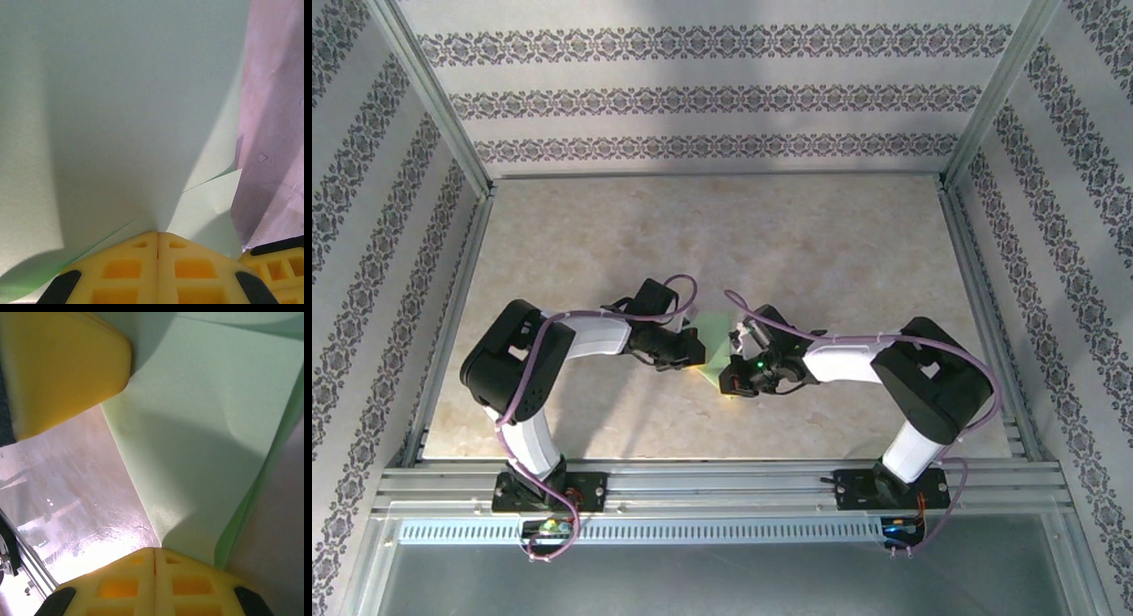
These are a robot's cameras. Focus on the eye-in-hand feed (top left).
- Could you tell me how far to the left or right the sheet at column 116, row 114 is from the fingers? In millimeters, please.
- left: 11 mm
